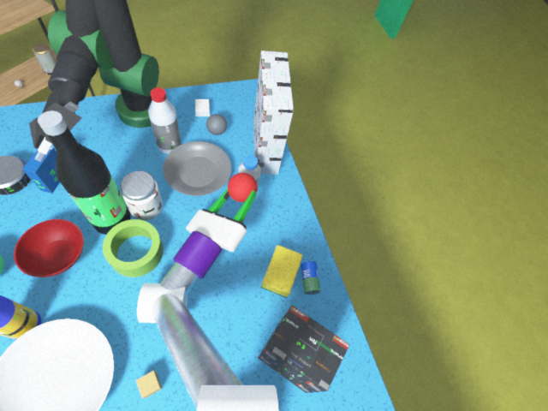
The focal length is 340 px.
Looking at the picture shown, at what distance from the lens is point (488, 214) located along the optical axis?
73.54 inches

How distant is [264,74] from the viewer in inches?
27.19

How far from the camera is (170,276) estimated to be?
23.75 inches

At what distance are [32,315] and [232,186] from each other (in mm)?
414

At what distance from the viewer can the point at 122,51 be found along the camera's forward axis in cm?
68.9

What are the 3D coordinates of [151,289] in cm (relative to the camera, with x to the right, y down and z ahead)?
(-21.2, 14.6, 58.8)

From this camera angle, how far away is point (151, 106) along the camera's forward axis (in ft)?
2.357

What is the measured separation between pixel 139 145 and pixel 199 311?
0.434 meters

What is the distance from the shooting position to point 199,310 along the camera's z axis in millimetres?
657

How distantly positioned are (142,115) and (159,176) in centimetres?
16.9

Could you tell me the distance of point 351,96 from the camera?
86.62 inches

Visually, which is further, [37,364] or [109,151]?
[109,151]

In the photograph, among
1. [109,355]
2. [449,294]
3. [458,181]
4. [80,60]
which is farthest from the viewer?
[458,181]

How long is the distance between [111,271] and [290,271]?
356 mm

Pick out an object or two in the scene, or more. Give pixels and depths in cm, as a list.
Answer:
- bowl [49,248]: 67.5 cm
- box [43,171]: 69.1 cm
- plate [197,168]: 81.4 cm
- battery [310,277]: 68.5 cm

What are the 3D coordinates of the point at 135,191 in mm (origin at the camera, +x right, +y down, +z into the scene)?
(-269, -27, 659)

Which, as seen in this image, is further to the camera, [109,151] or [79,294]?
[109,151]

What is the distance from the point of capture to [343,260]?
1.620 metres
